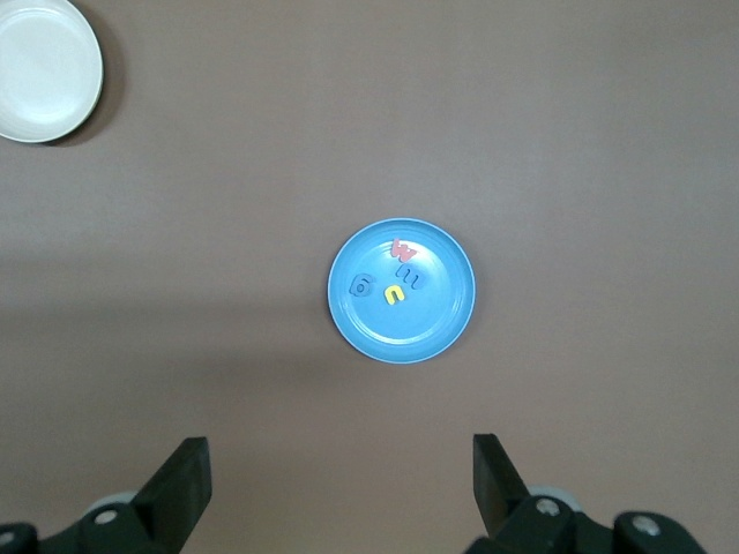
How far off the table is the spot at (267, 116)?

0.0 cm

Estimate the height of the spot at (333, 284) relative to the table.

1.9 cm

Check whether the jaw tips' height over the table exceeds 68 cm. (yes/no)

No

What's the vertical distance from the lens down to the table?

61.9 cm

